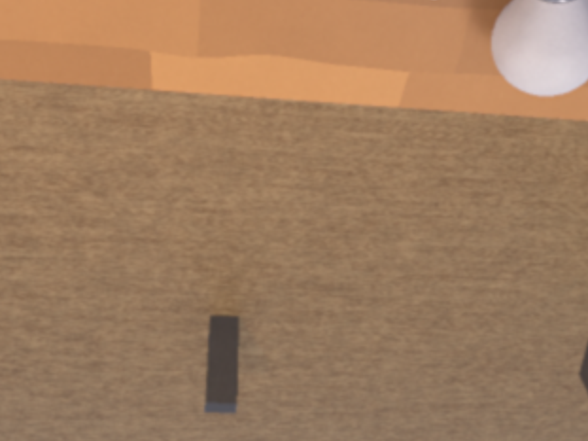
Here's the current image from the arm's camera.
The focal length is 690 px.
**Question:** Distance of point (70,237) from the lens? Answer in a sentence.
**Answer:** In camera coordinates, point (70,237) has a depth of 2.01m.

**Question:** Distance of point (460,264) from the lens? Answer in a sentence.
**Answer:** In camera coordinates, point (460,264) has a depth of 2.20m.

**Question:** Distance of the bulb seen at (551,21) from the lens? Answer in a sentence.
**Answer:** In camera coordinates, the bulb seen at (551,21) has a depth of 0.33m.

